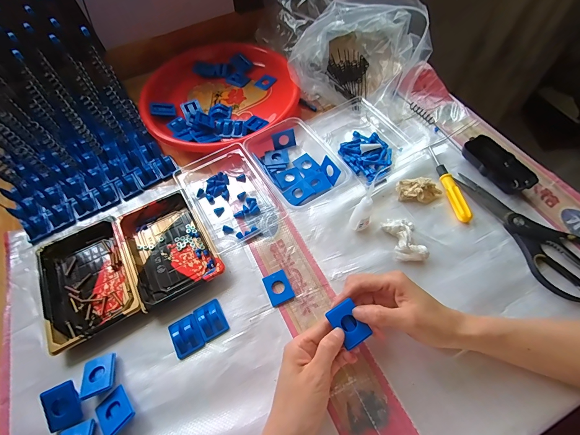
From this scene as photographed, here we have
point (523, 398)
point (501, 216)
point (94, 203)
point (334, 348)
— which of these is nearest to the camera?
point (334, 348)

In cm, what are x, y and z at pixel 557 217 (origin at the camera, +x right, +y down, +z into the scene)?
(39.4, 0.0, 43.4)

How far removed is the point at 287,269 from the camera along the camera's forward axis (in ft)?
1.341

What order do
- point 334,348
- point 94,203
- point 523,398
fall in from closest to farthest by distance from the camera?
point 334,348
point 523,398
point 94,203

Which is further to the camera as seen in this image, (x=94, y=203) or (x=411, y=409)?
(x=94, y=203)

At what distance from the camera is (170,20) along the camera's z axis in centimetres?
61.5

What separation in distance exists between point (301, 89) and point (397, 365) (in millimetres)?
497

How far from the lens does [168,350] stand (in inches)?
14.44

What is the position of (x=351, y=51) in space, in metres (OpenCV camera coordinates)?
(0.137, -0.371, 0.656)

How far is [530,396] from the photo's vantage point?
0.319 m

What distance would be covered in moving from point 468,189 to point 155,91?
60.0 centimetres

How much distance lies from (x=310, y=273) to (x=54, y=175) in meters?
0.451

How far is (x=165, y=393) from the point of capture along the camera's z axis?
34.1cm

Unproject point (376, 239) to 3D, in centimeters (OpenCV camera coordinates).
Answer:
(12.7, 3.2, 43.0)

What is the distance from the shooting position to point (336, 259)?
41.2 cm

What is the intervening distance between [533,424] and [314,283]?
0.274 meters

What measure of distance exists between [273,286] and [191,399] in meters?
0.158

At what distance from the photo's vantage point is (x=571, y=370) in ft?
1.001

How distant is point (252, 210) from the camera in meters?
0.458

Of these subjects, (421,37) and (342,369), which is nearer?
(342,369)

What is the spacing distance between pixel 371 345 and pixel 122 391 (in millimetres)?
290

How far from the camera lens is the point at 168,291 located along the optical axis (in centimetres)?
39.9
